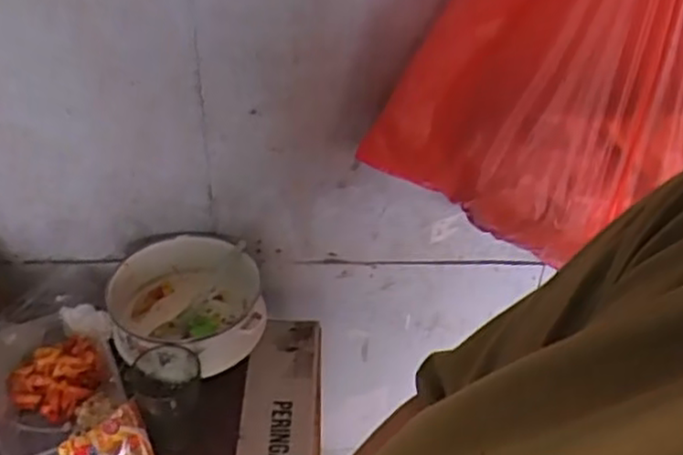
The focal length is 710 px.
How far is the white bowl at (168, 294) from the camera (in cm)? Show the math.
Opposite edges: (105, 306), (265, 306)
True size ≈ 18.0 cm
Size in the image = 265 - 105 = 160 px
Distance = focal length * true size / size in the image = 710 * 18.0 / 160 = 79.9 cm
